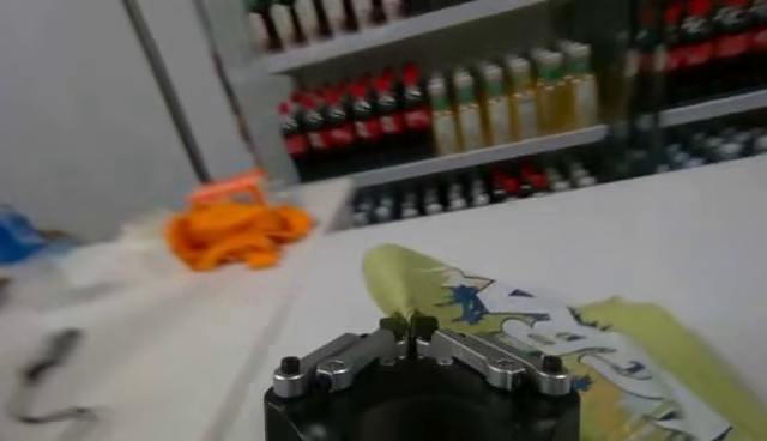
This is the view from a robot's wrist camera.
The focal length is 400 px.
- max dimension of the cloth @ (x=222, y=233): 24.4 centimetres
